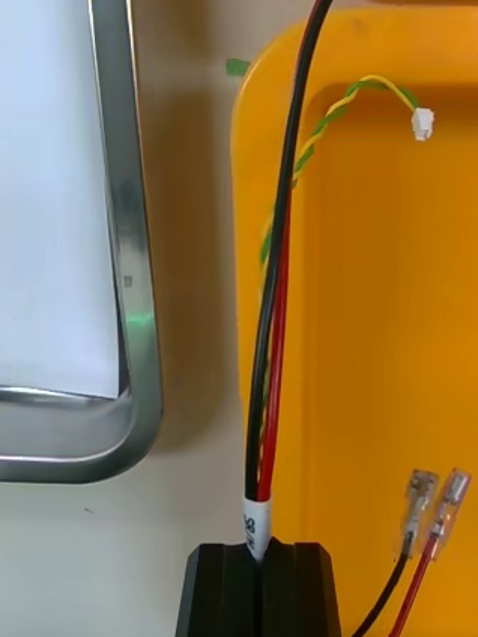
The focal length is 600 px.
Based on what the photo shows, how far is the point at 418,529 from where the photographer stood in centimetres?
24.4

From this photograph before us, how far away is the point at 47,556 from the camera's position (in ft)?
0.919

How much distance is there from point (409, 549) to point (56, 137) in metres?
0.210

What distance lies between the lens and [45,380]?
23.7cm

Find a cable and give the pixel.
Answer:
[280, 274]

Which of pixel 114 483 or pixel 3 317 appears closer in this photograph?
pixel 3 317

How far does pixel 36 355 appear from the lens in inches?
9.20

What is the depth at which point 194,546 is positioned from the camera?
0.267m

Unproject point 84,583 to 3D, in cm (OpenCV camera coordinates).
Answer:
(-7.0, 12.1, 28.4)

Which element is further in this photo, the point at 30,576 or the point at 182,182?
the point at 30,576

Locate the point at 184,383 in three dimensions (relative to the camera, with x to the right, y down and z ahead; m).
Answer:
(-0.021, 0.025, 0.236)

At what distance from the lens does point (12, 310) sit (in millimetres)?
228

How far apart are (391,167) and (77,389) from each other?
0.144 m

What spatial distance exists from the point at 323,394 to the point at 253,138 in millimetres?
122

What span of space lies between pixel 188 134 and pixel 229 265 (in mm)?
48

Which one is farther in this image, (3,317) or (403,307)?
(3,317)

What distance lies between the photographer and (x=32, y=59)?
190 millimetres

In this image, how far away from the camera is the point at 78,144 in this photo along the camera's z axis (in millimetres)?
199
